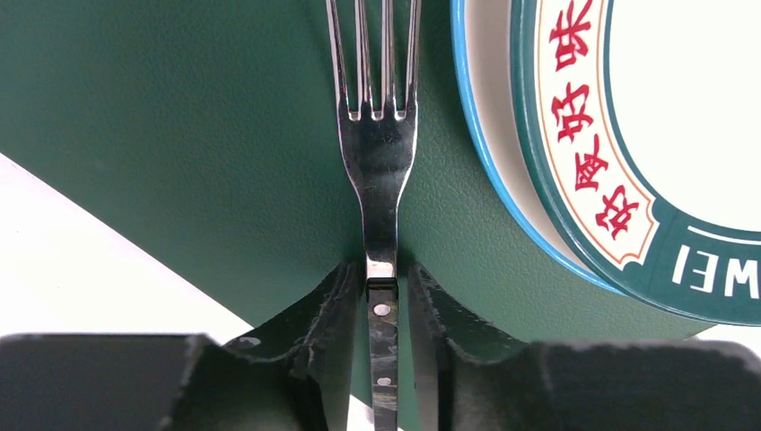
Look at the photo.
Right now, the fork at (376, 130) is 5.6 centimetres from the gripper tips.
